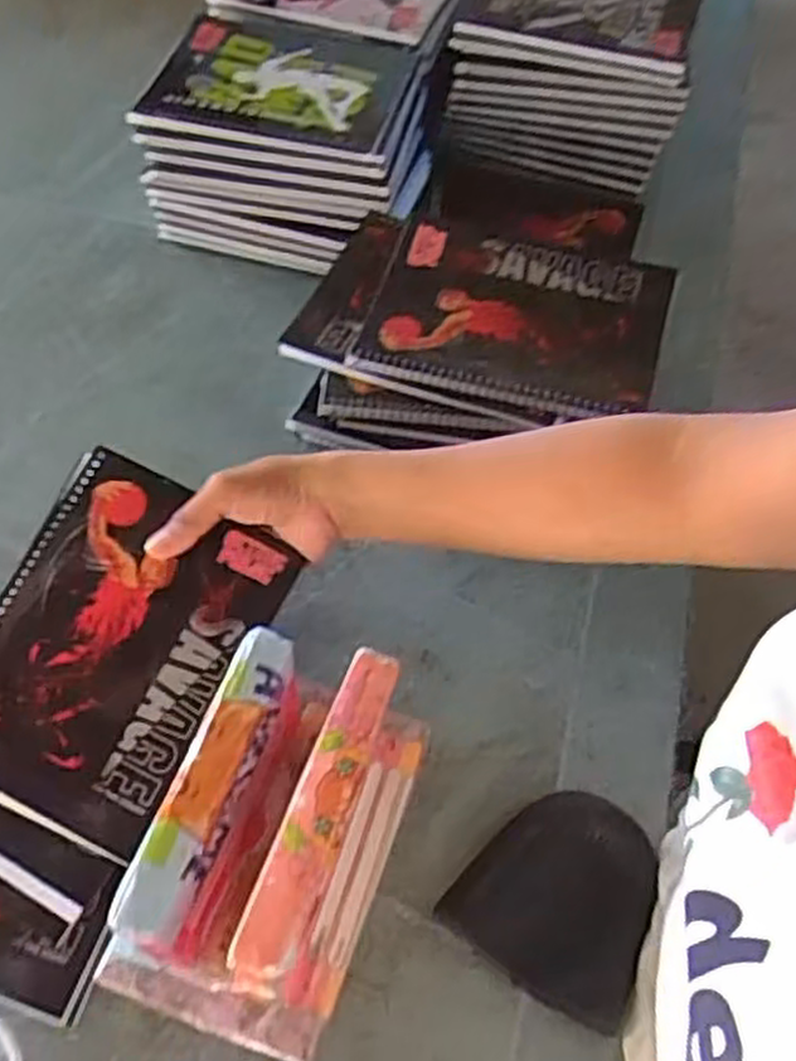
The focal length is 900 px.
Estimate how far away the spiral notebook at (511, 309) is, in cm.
61.3
